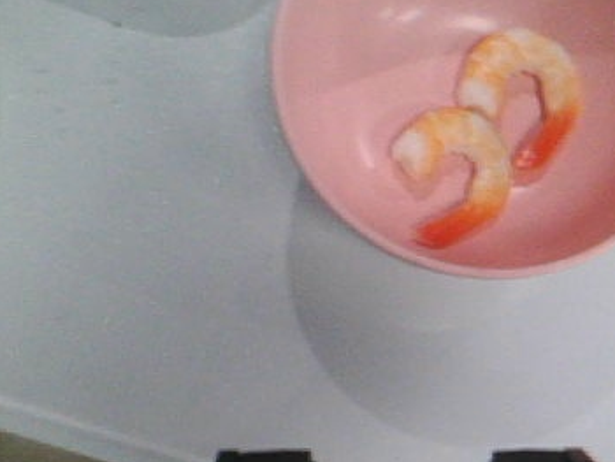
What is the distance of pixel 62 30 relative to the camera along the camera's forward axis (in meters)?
0.328

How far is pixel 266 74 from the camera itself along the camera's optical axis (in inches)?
12.86

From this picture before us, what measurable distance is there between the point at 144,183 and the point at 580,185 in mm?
153

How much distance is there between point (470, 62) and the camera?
0.311 meters

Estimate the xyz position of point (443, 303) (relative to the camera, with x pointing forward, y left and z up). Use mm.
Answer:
(306, -49, -26)

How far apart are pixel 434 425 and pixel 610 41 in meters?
0.147

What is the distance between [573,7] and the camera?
11.96 inches

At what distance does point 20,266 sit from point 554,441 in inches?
7.62

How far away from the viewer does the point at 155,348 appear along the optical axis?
0.300 m

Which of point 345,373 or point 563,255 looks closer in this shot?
point 563,255

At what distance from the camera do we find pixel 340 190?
281 mm

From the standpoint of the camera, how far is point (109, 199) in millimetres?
312

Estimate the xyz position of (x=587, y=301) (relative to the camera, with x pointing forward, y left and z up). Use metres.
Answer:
(0.306, -0.101, -0.025)

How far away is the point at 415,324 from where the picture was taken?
0.996 ft

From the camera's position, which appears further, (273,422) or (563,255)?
(273,422)

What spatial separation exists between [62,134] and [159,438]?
112 mm

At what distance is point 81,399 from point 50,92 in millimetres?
110

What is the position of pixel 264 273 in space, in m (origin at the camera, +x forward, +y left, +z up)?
(0.308, 0.015, -0.015)

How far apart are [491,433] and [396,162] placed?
0.330ft

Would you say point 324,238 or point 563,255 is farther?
point 324,238

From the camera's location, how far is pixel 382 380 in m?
0.298
